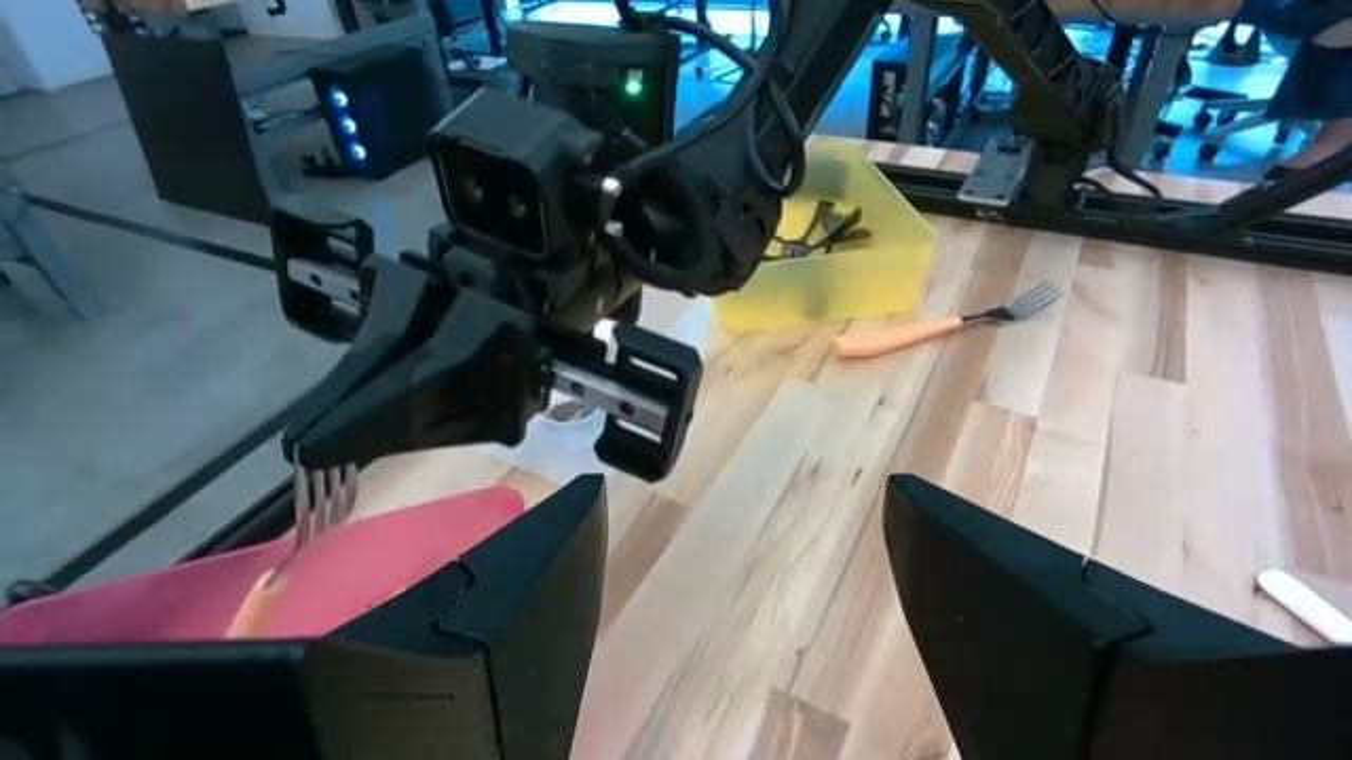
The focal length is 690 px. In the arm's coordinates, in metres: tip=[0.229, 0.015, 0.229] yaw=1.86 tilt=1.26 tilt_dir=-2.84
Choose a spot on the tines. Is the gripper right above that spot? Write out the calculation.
Tines: at (324, 501)
Going straight down, the gripper lands: below the image
Gap right in the image ≈ -0.128 m
Gap up in the image ≈ 0.075 m
Image right, in the arm's axes = (cos(yaw), sin(yaw)) = (cos(1.86), sin(1.86)) = (-0.285, 0.958)
Image up, in the arm's axes = (-sin(yaw), cos(yaw)) = (-0.958, -0.285)
Move = gap right · image right + gap up · image up = -0.128 · (-0.285, 0.958) + 0.075 · (-0.958, -0.285) = (-0.035, -0.144) m
Target = tip + move = (0.229, 0.015) + (-0.035, -0.144) = (0.194, -0.129) m
Length of the move = √((-0.035)² + (-0.144)²) = 0.148 m
Lined up (within 0.02 m)? 0.148 ≥ 0.02, so no
